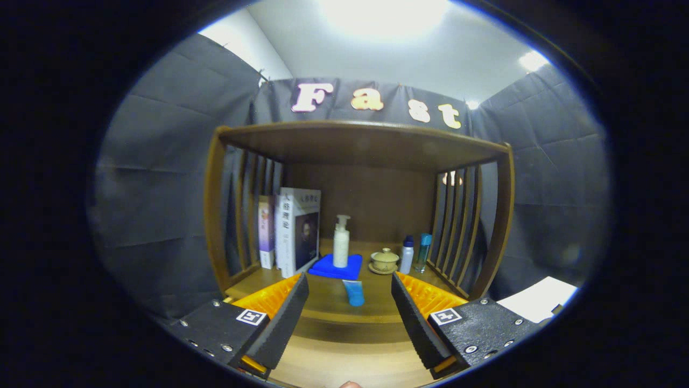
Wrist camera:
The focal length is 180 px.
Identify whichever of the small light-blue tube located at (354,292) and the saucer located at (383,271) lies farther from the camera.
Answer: saucer
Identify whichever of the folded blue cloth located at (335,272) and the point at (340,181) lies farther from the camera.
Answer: point at (340,181)
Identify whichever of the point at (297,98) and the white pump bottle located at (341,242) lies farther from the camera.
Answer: point at (297,98)
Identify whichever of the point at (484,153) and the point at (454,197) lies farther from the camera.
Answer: point at (454,197)
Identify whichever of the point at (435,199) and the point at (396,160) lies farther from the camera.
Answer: point at (435,199)
